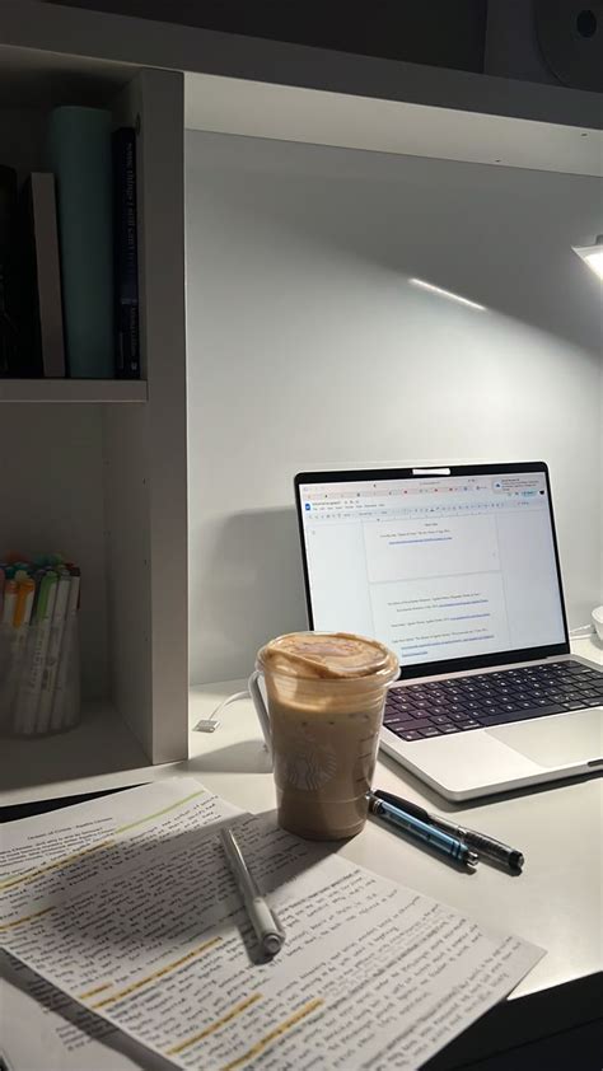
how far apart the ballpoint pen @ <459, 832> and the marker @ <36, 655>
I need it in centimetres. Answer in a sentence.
The real-world distance between the ballpoint pen @ <459, 832> and the marker @ <36, 655> is approximately 40.8 centimetres.
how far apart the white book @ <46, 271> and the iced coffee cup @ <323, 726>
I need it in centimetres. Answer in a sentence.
The real-world distance between the white book @ <46, 271> and the iced coffee cup @ <323, 726> is approximately 43.1 centimetres.
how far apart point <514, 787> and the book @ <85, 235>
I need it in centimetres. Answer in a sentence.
The real-world distance between point <514, 787> and the book @ <85, 235> is approximately 57.1 centimetres.
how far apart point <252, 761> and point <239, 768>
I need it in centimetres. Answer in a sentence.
The real-world distance between point <252, 761> and point <239, 768> is approximately 1.9 centimetres.
